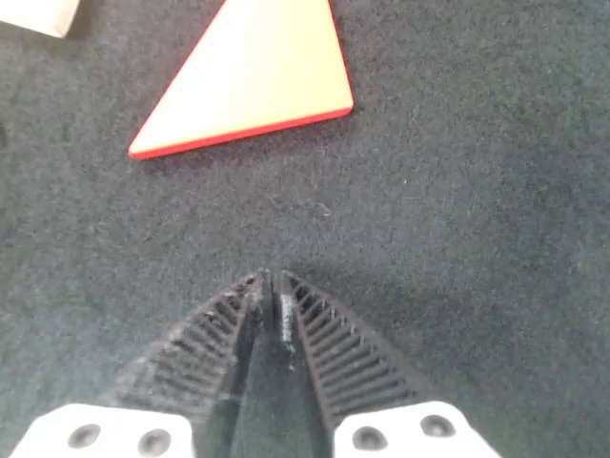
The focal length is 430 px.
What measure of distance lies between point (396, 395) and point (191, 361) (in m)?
0.04

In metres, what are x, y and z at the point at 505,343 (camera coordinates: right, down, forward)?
(0.066, 0.039, 0.140)

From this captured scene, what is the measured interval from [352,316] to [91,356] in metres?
0.08

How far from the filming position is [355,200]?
0.447 ft

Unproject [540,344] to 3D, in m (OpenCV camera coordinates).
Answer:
(0.078, 0.040, 0.141)

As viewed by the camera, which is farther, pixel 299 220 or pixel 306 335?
pixel 299 220

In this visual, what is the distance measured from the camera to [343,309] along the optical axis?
0.10m

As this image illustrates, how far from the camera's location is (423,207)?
13.8 cm

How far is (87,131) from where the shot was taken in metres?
0.13

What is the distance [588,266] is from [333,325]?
9.8 cm

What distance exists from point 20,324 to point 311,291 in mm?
83

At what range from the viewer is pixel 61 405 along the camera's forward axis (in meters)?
0.12

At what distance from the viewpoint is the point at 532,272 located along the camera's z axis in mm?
141

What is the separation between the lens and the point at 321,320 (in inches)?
4.06

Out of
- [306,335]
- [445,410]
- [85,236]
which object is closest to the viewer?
[445,410]

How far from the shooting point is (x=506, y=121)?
0.469ft

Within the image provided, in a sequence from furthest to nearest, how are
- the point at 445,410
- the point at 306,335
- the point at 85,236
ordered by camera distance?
the point at 85,236 > the point at 306,335 > the point at 445,410

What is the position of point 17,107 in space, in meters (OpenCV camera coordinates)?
(-0.082, -0.034, 0.127)

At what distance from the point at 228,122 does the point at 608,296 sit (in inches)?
5.32

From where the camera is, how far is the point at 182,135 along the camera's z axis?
125 millimetres

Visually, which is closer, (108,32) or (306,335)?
(306,335)

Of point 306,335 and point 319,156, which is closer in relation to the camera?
point 306,335

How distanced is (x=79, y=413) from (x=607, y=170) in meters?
0.17
